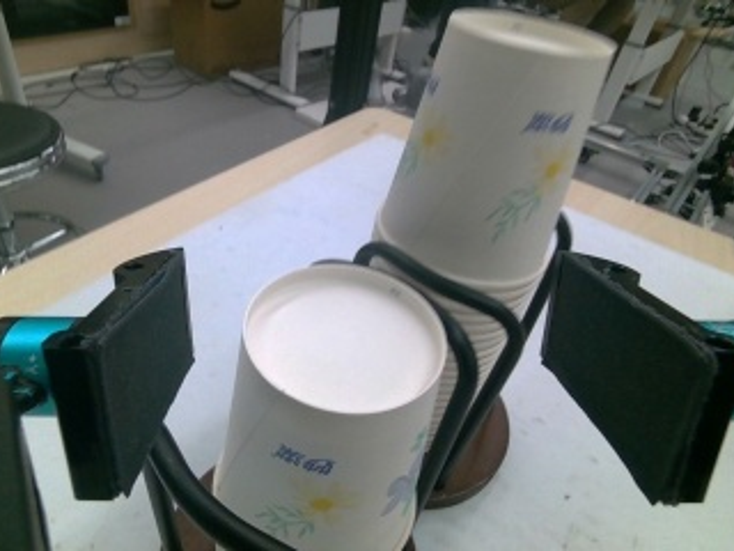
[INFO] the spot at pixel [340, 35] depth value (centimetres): 127.4
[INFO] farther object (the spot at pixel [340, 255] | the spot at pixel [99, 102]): spot at pixel [99, 102]
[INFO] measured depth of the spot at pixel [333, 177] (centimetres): 48.1
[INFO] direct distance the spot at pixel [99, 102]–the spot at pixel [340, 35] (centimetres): 126.8
